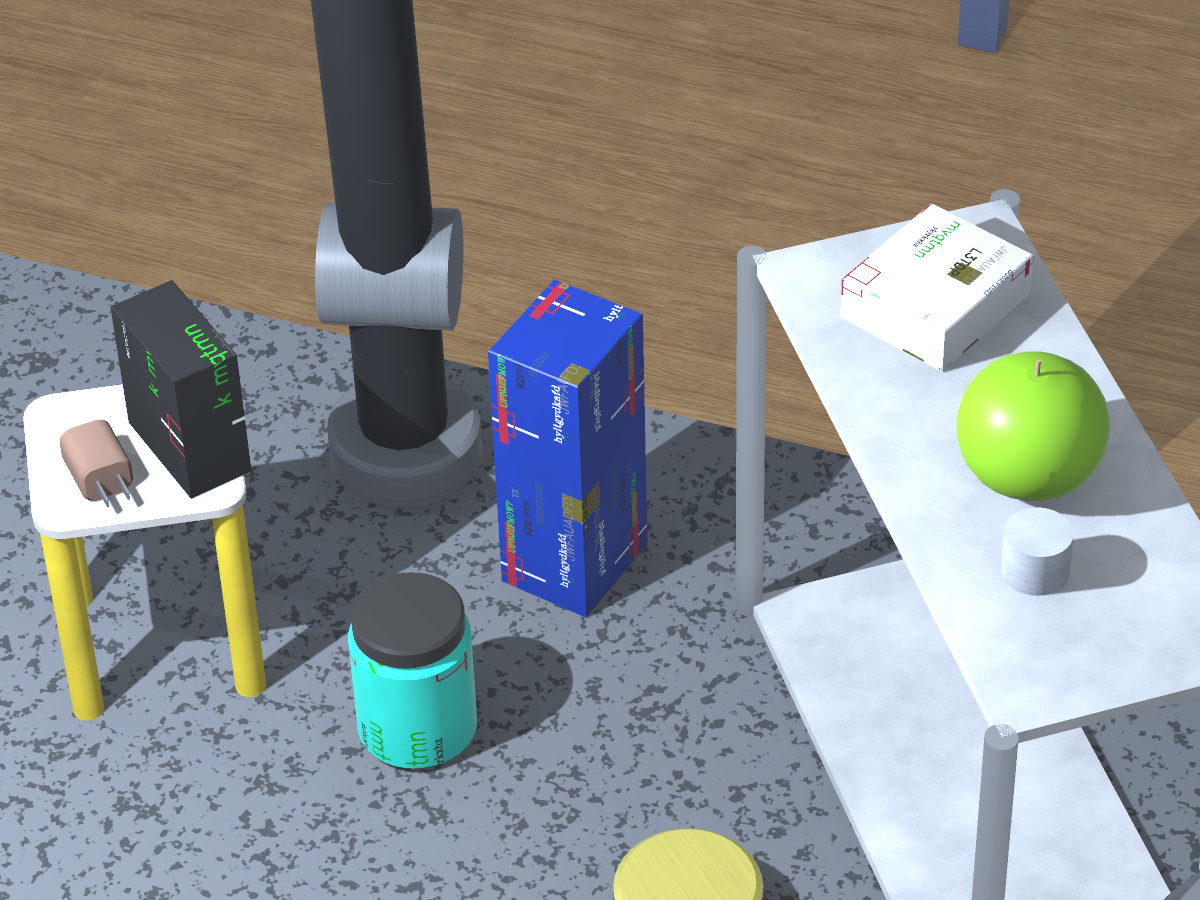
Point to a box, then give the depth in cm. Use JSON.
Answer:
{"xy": [936, 286], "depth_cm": 198.6}

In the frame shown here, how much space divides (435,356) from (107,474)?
270mm

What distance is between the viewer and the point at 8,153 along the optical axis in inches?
142.63

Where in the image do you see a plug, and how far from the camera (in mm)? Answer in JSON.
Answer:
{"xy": [96, 460], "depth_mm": 2084}

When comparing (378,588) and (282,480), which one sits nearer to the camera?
(378,588)

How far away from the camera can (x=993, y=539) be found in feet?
6.200

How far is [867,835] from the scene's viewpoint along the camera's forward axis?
6.931ft

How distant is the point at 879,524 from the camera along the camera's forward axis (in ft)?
7.558

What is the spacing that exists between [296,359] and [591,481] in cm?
32.4

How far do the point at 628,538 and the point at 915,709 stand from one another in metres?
0.216

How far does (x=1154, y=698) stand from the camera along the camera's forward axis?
181.0 cm

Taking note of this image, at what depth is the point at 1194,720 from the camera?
2.181 m

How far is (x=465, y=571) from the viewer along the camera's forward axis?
2.283 metres

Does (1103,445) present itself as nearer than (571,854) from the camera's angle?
Yes

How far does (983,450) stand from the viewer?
6.144 ft

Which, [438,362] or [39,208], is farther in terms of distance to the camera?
[39,208]

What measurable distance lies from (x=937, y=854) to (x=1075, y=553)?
28.9 cm

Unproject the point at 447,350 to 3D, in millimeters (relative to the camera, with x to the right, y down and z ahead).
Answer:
(-143, -93, 3402)

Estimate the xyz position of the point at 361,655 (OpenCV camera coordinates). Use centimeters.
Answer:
(-13.9, 12.0, 211.6)
